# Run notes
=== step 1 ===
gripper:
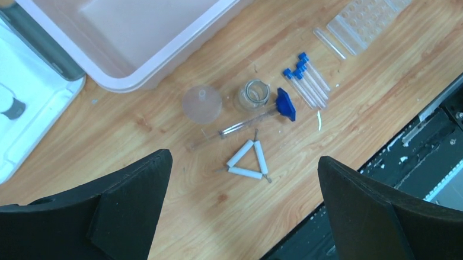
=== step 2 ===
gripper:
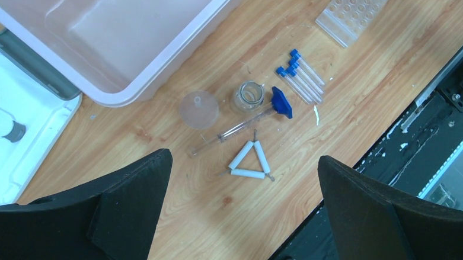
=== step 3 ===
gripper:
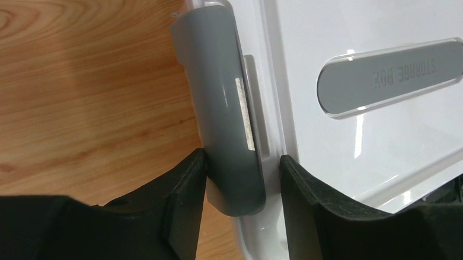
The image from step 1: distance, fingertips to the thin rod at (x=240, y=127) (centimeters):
26.8
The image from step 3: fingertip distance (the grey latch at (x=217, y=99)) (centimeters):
4.6
